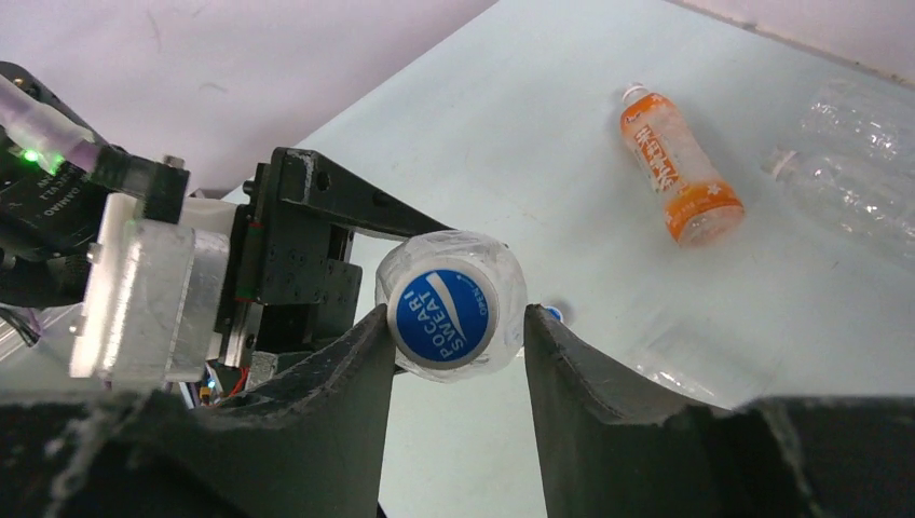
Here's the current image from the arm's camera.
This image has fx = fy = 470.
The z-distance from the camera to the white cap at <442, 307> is 11.8 cm.
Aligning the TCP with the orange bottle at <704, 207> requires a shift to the right.
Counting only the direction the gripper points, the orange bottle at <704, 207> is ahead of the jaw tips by 22.5 cm.
